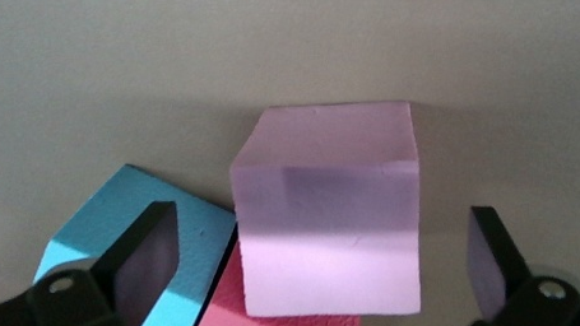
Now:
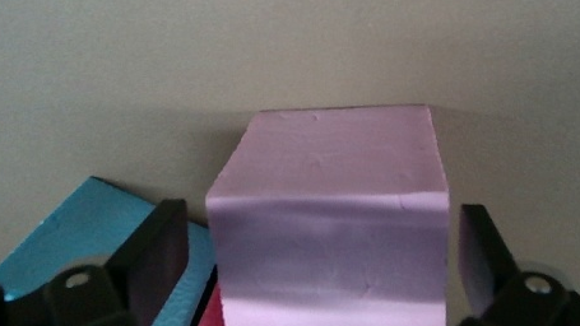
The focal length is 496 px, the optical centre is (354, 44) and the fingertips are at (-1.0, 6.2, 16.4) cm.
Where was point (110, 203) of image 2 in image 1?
[143, 186]
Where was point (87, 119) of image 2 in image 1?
[124, 115]
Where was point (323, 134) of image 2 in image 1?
[321, 123]
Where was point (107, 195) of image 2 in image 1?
[140, 180]
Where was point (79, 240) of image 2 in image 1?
[119, 218]
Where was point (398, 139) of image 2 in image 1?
[382, 126]
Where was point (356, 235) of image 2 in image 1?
[347, 197]
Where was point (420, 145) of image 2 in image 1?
[399, 130]
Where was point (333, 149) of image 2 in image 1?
[330, 134]
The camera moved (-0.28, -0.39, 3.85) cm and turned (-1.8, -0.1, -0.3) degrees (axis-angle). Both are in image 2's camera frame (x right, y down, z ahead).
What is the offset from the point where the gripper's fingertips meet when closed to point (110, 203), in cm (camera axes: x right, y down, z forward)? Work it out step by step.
Match in image 1: (143, 186)
Lens distortion: small
Corrected for the turn = (143, 186) rotated by (1.8, 0.1, 0.3) degrees = (145, 168)
Shift in x = 145 - 110 = 35 px
Pixels from centre = 145 - 354 = -209 px
Depth = (focal length * move right - pixels from centre * move ahead) / shift = (496 * (-0.28) - (-209) * 3.85) / 35 = (-138.88 - (-804.65)) / 35 = 665.77 / 35 = 19.0 cm
Right of the camera ≈ -9.5 cm
Down from the camera ≈ 6.1 cm
Offset = (right, down, depth) - fingertips = (-9.5, 6.1, 19.0) - (-1.0, 6.2, 16.4) = (-8.5, -0.1, 2.6) cm
Between the fingers? no
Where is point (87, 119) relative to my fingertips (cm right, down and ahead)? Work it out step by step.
Match in image 1: (124, 115)
Lens distortion: small
Corrected for the turn = (124, 115) rotated by (1.8, 0.1, 0.3) degrees = (126, 98)
Shift in x = 126 - 87 = 39 px
Pixels from centre = 126 - 354 = -228 px
Depth = (focal length * move right - pixels from centre * move ahead) / shift = (496 * (-0.28) - (-228) * 3.85) / 39 = (-138.88 - (-877.8)) / 39 = 738.92 / 39 = 18.9 cm
Right of the camera = (x - centre x) * depth / focal length = (87 - 354) * 18.9 / 496 = -10.2 cm
Down from the camera = (y - centre y) * depth / focal length = (119 - 44) * 18.9 / 496 = 2.9 cm
Offset = (right, down, depth) - fingertips = (-10.2, 2.9, 18.9) - (-1.0, 6.2, 16.4) = (-9.2, -3.3, 2.5) cm
Between the fingers? no
